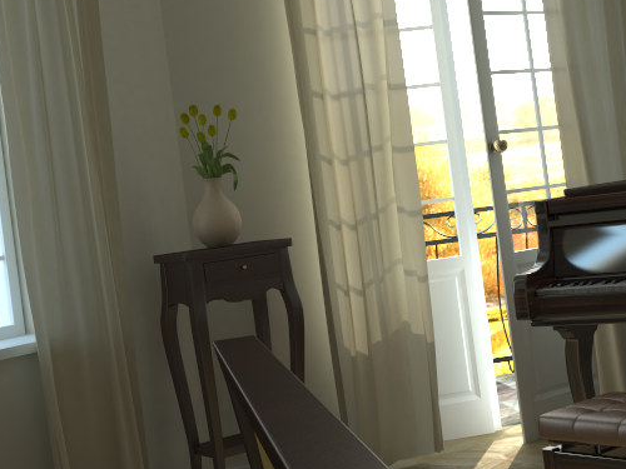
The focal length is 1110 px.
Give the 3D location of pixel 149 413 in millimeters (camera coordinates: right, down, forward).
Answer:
(-699, 765, 4776)

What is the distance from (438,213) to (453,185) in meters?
0.16

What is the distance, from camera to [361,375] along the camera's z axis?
4.98 m

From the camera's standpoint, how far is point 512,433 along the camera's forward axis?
5.53 metres

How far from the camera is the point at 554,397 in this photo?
541 centimetres

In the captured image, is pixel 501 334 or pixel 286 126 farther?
pixel 501 334

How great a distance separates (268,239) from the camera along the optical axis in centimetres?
512

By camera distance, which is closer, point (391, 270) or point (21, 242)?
point (21, 242)

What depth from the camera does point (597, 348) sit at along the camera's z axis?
16.9 ft

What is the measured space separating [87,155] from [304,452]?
384cm

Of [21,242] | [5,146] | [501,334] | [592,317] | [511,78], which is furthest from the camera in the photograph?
[501,334]

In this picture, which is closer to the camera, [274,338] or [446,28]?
[274,338]

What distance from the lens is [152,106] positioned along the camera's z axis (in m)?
4.94

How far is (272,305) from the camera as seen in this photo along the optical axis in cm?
512

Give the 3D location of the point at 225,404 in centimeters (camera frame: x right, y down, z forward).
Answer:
(-40, 78, 510)

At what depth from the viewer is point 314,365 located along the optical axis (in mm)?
5152

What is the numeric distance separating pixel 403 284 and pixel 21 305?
67.3 inches

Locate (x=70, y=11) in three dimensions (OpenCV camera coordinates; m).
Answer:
(-0.96, -0.88, 4.37)

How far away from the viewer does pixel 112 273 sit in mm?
4391

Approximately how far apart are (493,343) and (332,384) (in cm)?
787

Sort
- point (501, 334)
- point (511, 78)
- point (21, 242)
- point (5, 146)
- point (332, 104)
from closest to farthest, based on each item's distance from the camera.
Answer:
point (21, 242) < point (5, 146) < point (332, 104) < point (511, 78) < point (501, 334)

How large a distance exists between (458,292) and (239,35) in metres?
1.68

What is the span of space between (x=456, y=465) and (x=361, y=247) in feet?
3.53
